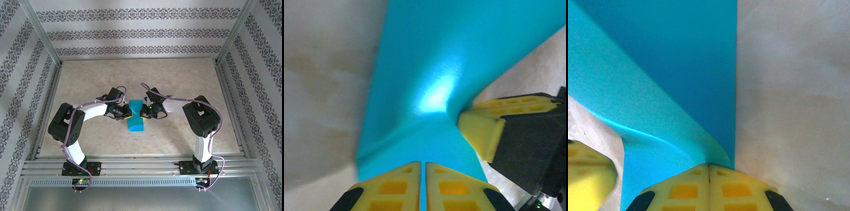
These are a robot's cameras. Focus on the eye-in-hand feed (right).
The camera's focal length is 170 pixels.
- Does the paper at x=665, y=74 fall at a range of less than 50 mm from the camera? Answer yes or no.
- no
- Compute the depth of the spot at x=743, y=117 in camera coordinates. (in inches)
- It's about 2.8 in away.
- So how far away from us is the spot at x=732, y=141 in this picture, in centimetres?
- The camera is 7.7 cm from the spot at x=732, y=141.
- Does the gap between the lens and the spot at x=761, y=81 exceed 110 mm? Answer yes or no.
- no
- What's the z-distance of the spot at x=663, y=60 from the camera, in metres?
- Close to 0.079 m.
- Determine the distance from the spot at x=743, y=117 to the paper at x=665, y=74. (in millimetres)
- It's about 41 mm.
